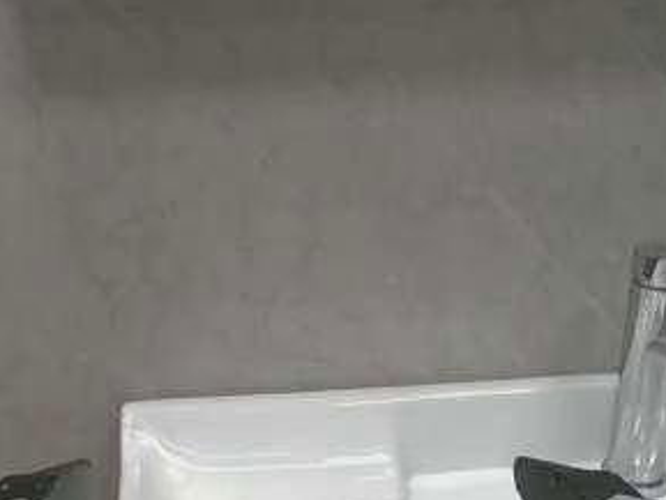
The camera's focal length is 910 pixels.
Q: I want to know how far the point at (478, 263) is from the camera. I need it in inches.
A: approx. 28.8 in
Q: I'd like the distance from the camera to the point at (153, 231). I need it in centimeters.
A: approx. 67.8 cm
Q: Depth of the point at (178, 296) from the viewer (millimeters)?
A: approx. 691 mm
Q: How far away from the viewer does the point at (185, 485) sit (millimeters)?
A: approx. 660 mm
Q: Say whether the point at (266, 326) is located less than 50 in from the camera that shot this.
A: yes
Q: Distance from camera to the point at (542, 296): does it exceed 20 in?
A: yes
